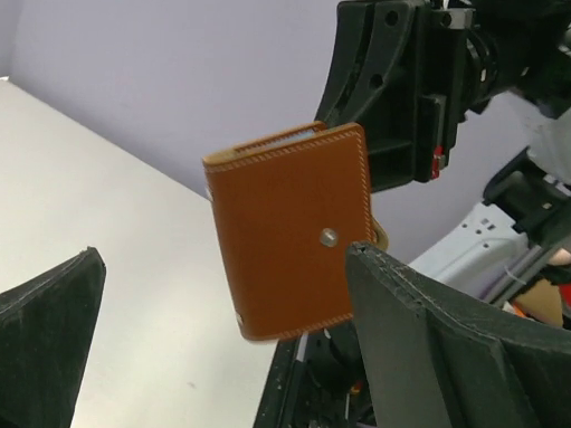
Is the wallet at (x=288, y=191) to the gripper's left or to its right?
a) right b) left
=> a
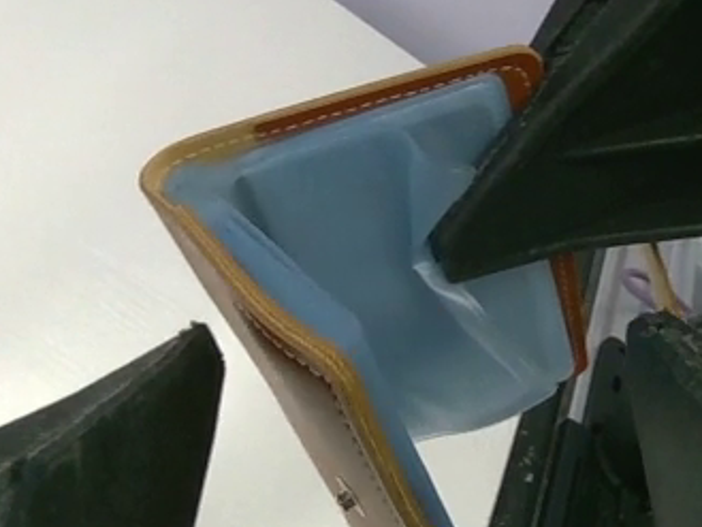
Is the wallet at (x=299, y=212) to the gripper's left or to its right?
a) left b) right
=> a
